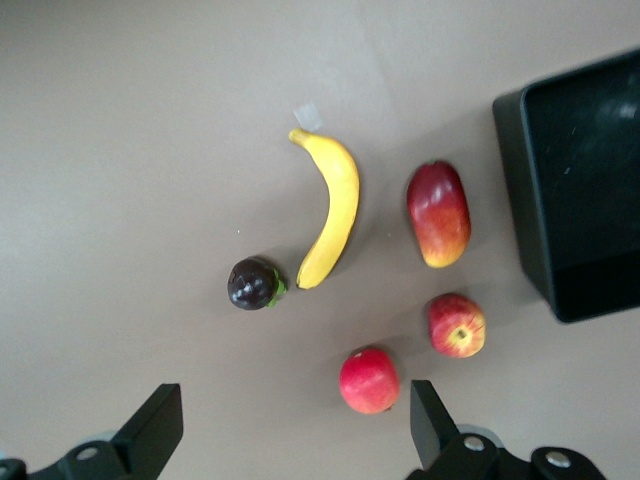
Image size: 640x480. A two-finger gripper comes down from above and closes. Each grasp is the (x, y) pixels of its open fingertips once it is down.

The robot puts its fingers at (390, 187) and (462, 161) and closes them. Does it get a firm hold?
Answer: No

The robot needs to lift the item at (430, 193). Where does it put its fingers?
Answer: [[402, 225], [473, 201]]

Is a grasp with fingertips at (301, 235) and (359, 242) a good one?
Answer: Yes

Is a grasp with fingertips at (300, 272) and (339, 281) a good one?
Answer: No

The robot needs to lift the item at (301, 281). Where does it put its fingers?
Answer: [[318, 210], [366, 209]]

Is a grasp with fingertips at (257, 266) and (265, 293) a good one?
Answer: No

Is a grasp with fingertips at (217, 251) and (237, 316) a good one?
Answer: No

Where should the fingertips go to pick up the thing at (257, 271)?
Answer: [[225, 264], [286, 296]]

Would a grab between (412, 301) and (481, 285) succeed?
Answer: No

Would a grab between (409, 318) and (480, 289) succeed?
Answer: No

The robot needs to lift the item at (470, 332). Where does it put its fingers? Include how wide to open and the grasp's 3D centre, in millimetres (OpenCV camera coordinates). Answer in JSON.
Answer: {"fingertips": [[419, 336], [488, 307]], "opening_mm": 90, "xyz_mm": [159, 95, 472]}

